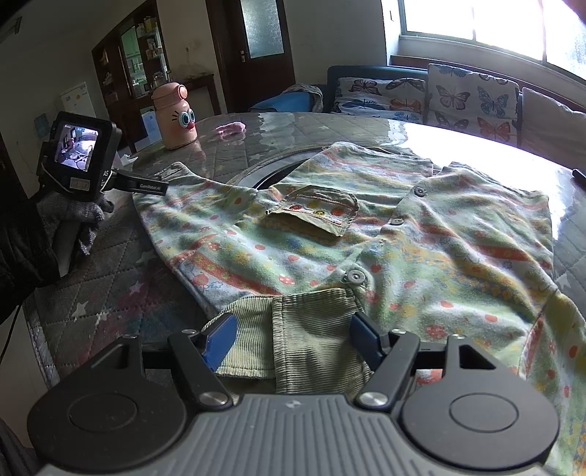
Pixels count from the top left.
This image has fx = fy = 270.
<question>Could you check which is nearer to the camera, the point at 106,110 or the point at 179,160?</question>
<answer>point at 179,160</answer>
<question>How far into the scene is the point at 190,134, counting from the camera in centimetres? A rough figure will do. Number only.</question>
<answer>54</answer>
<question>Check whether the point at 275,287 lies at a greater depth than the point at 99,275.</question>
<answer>Nope.</answer>
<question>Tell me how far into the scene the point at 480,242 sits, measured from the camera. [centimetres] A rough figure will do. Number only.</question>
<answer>20</answer>
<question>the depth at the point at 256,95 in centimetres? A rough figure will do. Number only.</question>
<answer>243</answer>
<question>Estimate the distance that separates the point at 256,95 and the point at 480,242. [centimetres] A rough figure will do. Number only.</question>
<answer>280</answer>
